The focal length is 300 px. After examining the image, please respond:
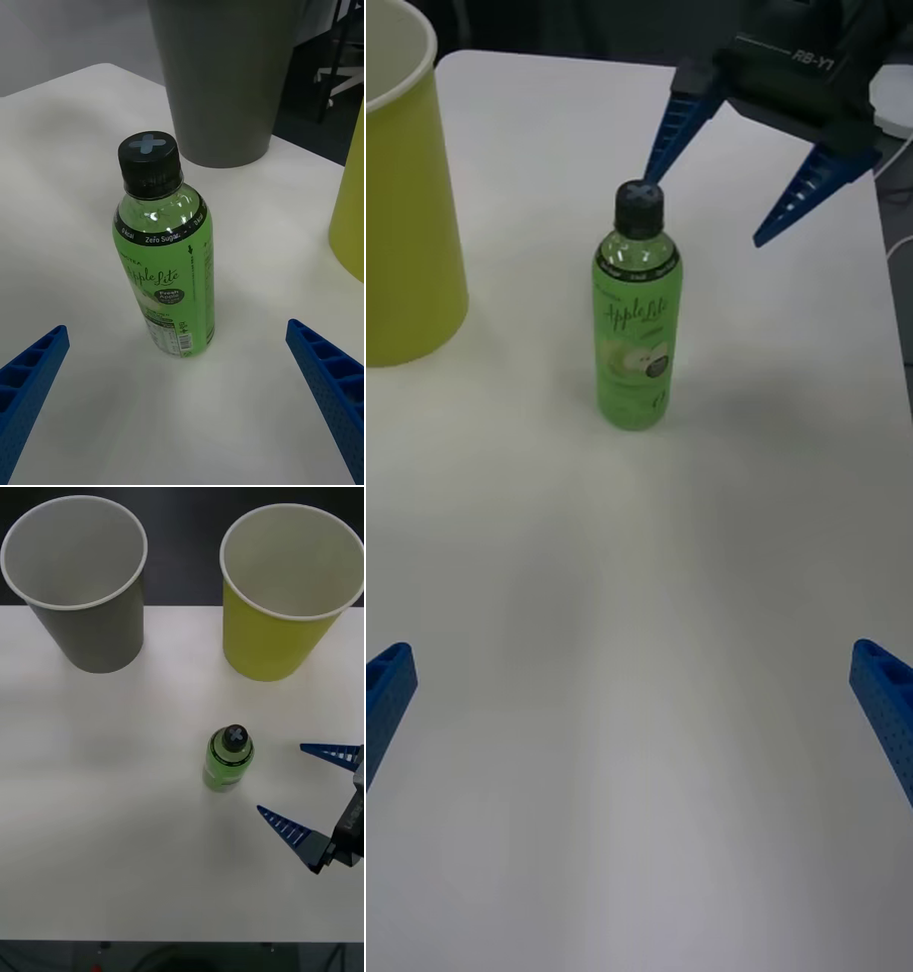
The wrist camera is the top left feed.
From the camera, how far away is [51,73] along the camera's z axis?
5.019 feet

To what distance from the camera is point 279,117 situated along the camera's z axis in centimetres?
201.3

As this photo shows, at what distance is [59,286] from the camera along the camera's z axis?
350 millimetres

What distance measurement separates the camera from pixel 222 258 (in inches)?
14.05

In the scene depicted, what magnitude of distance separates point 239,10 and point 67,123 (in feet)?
1.441

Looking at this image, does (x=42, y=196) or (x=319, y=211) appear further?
(x=42, y=196)

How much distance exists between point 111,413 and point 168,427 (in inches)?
1.99

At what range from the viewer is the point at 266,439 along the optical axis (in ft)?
0.768

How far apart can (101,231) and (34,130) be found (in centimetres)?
36.5

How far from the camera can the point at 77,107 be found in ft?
2.188

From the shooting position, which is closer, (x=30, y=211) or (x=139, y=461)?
(x=139, y=461)

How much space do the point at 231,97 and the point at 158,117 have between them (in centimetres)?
25.8

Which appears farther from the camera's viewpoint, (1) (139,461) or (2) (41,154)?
(2) (41,154)

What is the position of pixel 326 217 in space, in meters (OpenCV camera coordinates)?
(0.191, -0.036, 0.384)

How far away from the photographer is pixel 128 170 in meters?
0.144

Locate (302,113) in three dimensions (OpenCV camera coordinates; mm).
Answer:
(847, -899, 2016)

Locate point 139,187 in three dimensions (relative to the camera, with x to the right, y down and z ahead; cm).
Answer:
(-2.0, -2.8, 14.8)

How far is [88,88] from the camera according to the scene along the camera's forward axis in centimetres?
73.4

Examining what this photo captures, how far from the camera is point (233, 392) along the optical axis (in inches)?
10.20

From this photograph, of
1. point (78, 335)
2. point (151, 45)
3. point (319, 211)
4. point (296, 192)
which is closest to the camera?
point (78, 335)

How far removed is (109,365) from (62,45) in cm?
173.6

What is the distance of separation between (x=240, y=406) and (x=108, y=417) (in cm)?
11.4

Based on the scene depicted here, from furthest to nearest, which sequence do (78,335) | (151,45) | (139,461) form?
(151,45), (78,335), (139,461)
